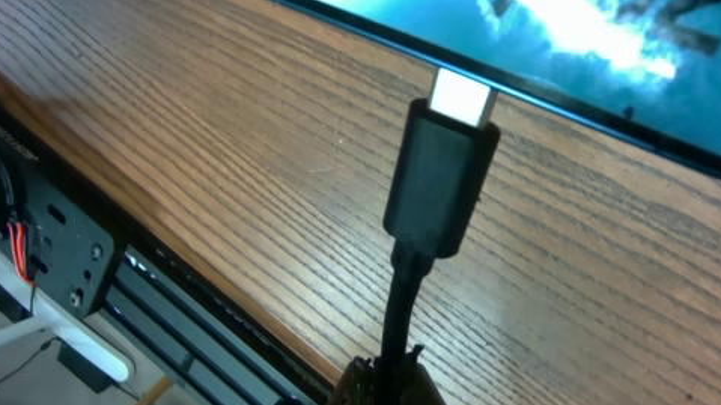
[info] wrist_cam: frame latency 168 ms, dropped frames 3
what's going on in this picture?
a black cable with a metal connector is plugged into the edge of a glossy device on a wood-grain table, with some dark metal equipment and wires off to the lower left.
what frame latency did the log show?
168 ms
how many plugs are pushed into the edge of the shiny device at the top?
there's one plug going into it.
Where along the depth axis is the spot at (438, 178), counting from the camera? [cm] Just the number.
7.8
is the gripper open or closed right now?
it looks closed, with its dark tips together around the cord at the bottom of the picture.
